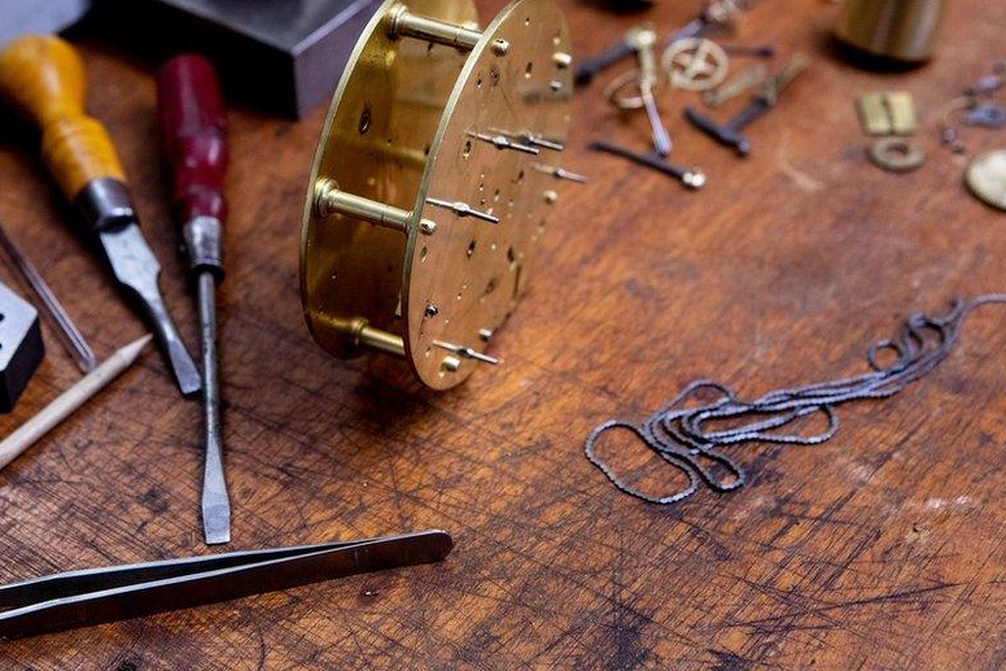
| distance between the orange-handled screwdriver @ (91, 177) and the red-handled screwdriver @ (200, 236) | 1.5 in |
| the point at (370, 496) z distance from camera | 21.6 in |
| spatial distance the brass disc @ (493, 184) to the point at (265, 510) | 4.1 in |
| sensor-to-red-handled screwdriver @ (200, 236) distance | 23.7 in |
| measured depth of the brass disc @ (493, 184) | 21.7 in |
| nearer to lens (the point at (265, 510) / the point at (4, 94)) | the point at (265, 510) |
